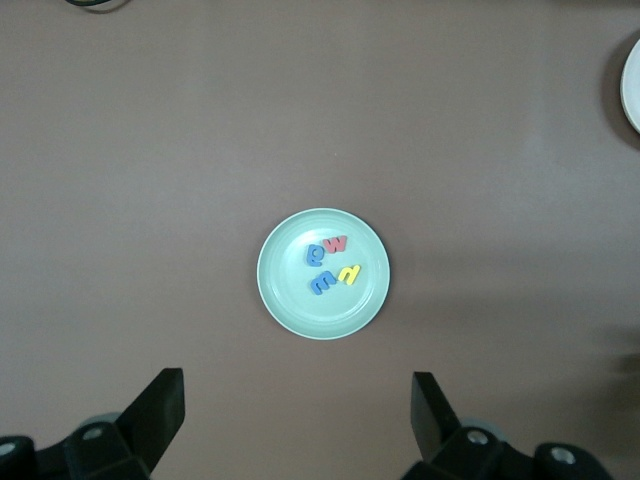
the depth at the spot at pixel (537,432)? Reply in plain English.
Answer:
Approximately 61.2cm.
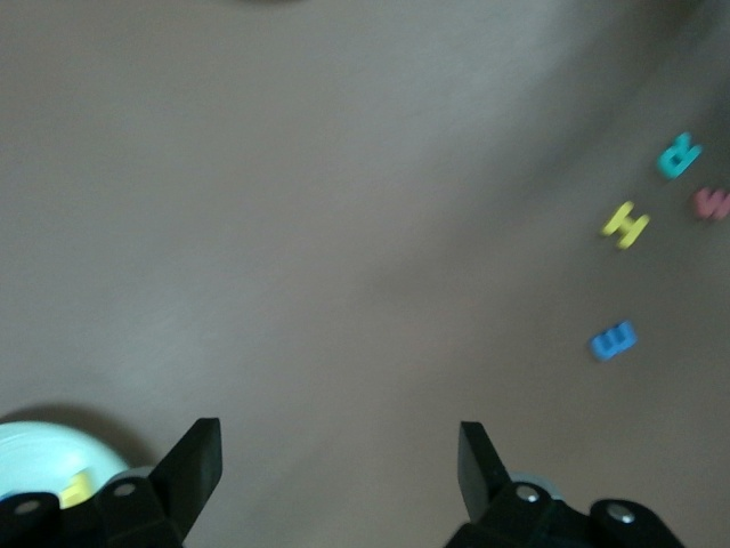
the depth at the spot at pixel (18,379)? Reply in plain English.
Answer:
Approximately 38.2cm.
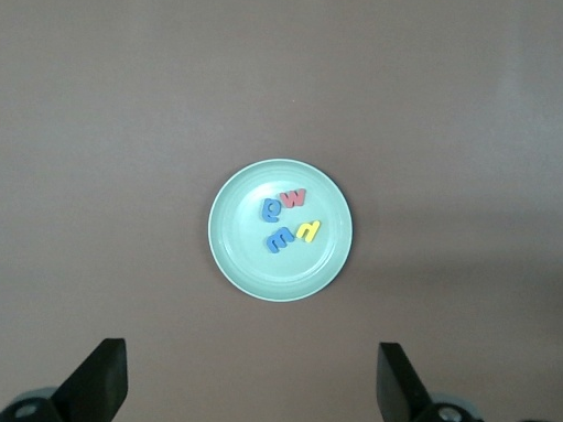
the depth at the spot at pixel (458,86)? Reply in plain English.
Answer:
Approximately 59.4cm.
